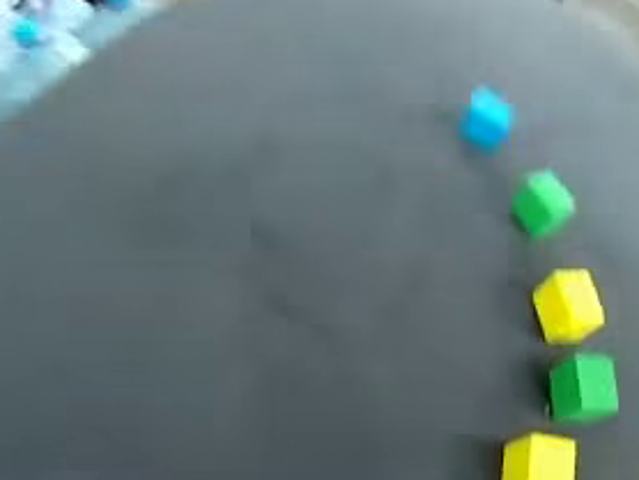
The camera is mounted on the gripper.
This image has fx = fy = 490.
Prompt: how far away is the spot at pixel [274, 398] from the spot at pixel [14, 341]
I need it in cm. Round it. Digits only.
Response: 15

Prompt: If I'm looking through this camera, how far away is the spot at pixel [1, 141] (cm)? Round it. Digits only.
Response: 33

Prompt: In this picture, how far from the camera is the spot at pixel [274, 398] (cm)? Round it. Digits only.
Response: 24

